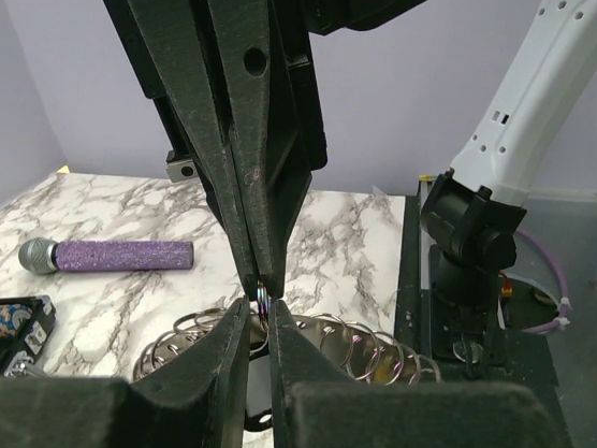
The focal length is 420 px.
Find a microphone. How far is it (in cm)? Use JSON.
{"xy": [42, 255], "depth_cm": 56.3}
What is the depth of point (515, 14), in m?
0.565
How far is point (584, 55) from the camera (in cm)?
32.5
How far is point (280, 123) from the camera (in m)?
0.164
